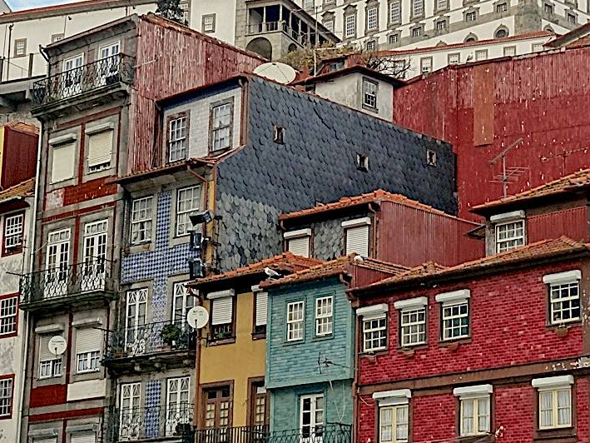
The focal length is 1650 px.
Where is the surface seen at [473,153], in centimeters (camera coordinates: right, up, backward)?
(684, 259, -6270)

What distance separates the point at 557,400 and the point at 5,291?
2508 centimetres

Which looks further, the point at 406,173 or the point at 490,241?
the point at 406,173

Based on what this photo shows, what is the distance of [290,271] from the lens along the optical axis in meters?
51.6

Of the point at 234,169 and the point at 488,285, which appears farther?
the point at 234,169

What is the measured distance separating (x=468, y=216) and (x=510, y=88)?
16.8 feet

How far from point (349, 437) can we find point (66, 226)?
16134 millimetres

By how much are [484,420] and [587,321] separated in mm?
4168

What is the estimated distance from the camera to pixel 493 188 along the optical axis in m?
61.4

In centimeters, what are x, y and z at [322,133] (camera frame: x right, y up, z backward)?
(98, 313, -5862)

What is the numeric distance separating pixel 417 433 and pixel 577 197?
8098 millimetres

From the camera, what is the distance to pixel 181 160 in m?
56.9

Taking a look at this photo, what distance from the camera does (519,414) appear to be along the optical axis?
144ft

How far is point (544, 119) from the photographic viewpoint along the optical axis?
60.4m

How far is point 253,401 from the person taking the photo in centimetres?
5098

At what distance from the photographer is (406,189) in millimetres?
61223

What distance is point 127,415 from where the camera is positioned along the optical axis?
180ft

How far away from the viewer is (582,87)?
196 ft

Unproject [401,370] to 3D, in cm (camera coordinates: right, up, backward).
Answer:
(306, -430, -4733)

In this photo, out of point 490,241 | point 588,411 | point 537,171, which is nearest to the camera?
point 588,411

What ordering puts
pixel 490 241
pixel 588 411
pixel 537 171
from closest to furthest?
pixel 588 411 < pixel 490 241 < pixel 537 171

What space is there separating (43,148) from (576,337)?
82.3ft

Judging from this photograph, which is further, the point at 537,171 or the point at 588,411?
the point at 537,171
